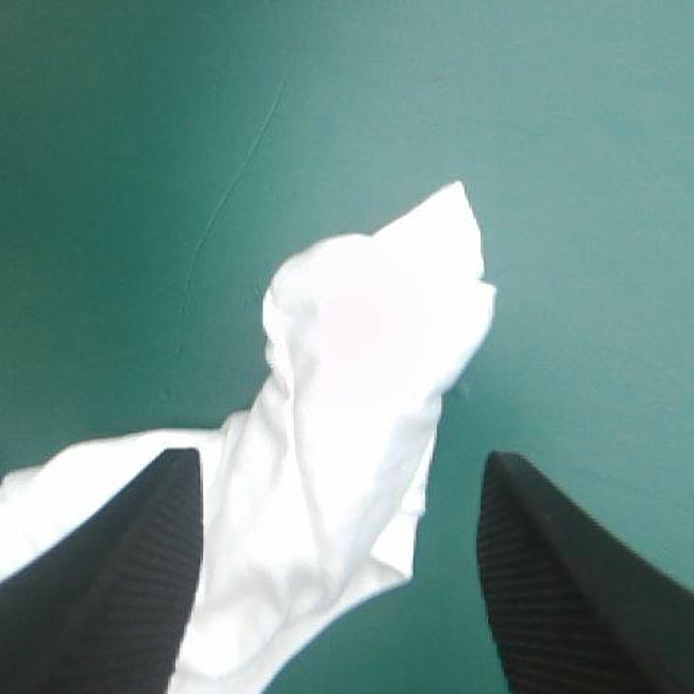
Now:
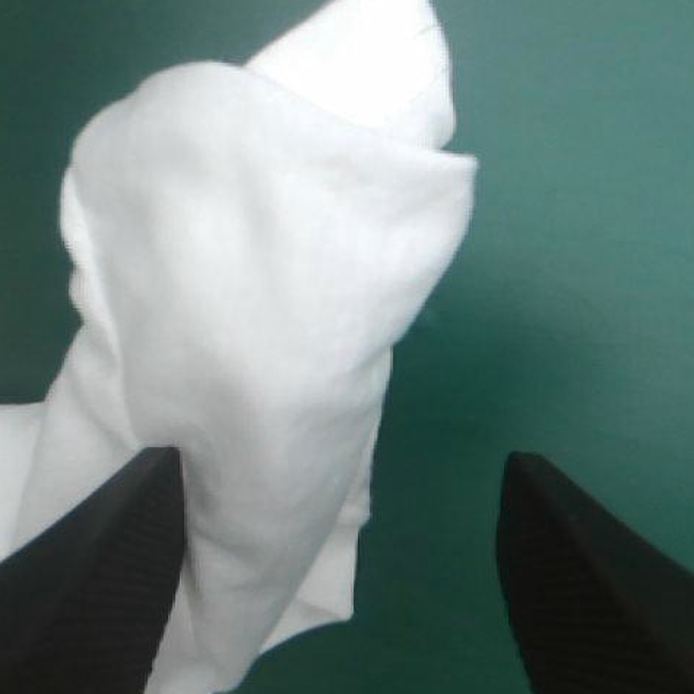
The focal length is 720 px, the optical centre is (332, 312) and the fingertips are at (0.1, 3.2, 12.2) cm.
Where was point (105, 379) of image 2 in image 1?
[281, 405]
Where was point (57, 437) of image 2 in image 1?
[249, 437]
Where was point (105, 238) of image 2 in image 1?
[290, 327]
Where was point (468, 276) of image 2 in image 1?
[490, 364]
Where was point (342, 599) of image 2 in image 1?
[406, 565]
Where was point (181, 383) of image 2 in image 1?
[326, 407]
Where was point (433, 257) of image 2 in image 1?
[469, 339]
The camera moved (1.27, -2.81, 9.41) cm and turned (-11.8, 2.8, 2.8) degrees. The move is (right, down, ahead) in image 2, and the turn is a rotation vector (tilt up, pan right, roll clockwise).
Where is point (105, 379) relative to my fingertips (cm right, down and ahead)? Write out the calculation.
In image 1: (281, 405)
Lens distortion: small
Without the rotation = (281, 405) rotated by (11.8, -2.8, -2.8) degrees = (247, 259)
Shift in x = 247 - 105 = 142 px
Pixels from centre = 247 - 332 = -85 px
Depth = (focal length * move right - pixels from centre * move ahead) / shift = (720 * 1.27 - (-85) * 9.41) / 142 = (914.4 - (-799.85)) / 142 = 1714.25 / 142 = 12.1 cm
Right of the camera = (x - centre x) * depth / focal length = (105 - 332) * 12.1 / 720 = -3.8 cm
Down from the camera = (y - centre y) * depth / focal length = (379 - 312) * 12.1 / 720 = 1.1 cm
From the fingertips = (right, down, depth) - fingertips = (-3.8, 1.1, 12.1) - (0.1, 3.2, 12.2) = (-3.9, -2.1, -0.1) cm
Between the fingers? no
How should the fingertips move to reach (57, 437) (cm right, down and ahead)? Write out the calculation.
In image 1: (249, 437)
Lens distortion: small
Without the rotation = (249, 437) rotated by (11.8, -2.8, -2.8) degrees = (217, 293)
Shift in x = 217 - 57 = 160 px
Pixels from centre = 217 - 332 = -115 px
Depth = (focal length * move right - pixels from centre * move ahead) / shift = (720 * 1.27 - (-115) * 9.41) / 160 = (914.4 - (-1082.15)) / 160 = 1996.55 / 160 = 12.5 cm
Right of the camera = (x - centre x) * depth / focal length = (57 - 332) * 12.5 / 720 = -4.8 cm
Down from the camera = (y - centre y) * depth / focal length = (437 - 312) * 12.5 / 720 = 2.2 cm
From the fingertips = (right, down, depth) - fingertips = (-4.8, 2.2, 12.5) - (0.1, 3.2, 12.2) = (-4.9, -1.0, 0.3) cm
Between the fingers? maybe
